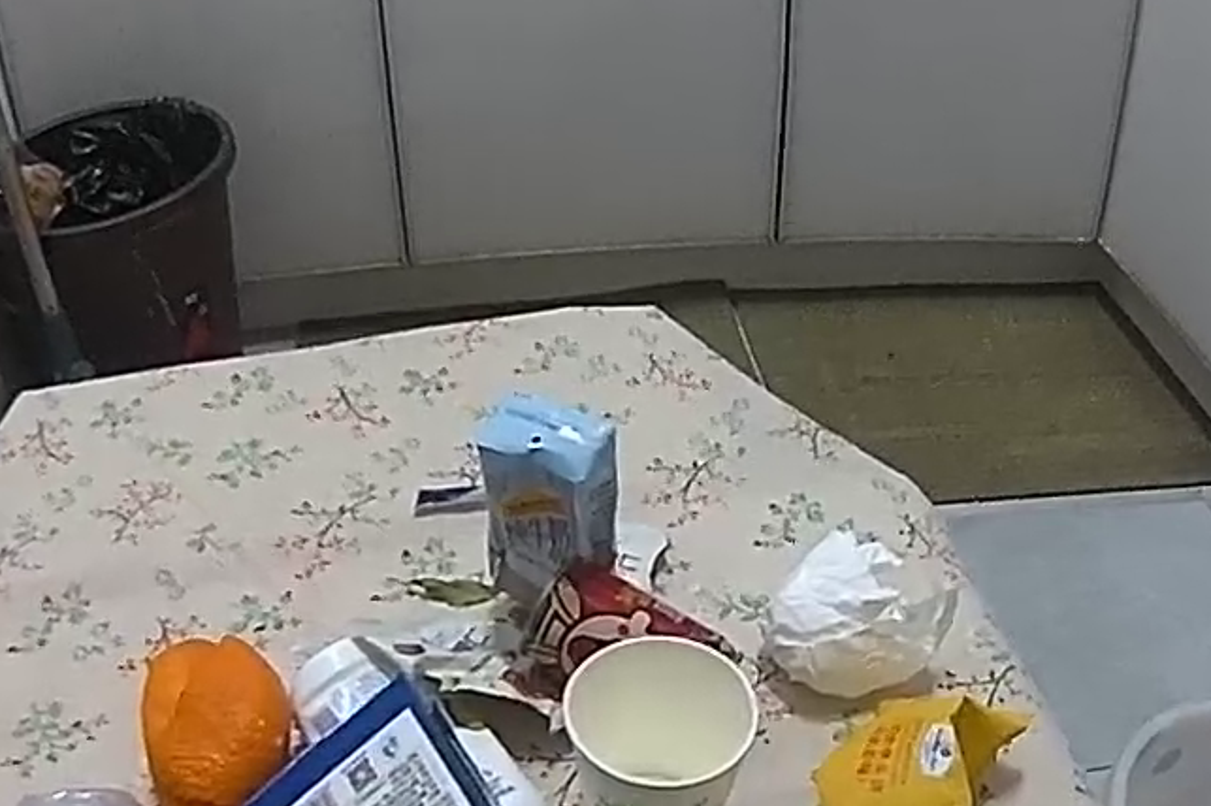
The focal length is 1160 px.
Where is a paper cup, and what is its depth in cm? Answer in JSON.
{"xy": [658, 754], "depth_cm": 42.9}
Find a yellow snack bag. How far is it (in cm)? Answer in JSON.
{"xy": [903, 795], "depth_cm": 43.4}
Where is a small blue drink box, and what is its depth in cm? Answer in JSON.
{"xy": [547, 484], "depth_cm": 46.8}
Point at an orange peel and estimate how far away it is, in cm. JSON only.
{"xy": [204, 718], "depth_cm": 45.3}
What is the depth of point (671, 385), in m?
0.72
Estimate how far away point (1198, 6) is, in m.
0.92
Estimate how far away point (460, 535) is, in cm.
61.2
